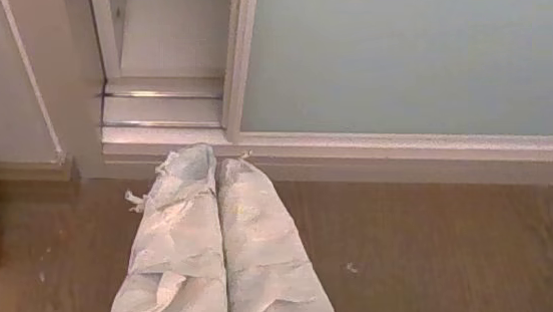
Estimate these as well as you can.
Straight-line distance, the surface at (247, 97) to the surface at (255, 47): 85 mm.
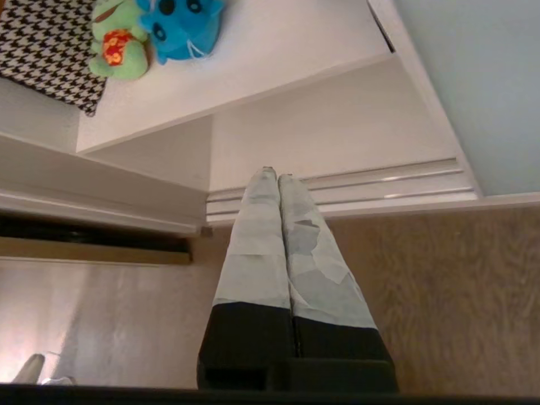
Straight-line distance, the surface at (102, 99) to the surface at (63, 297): 1333 mm.
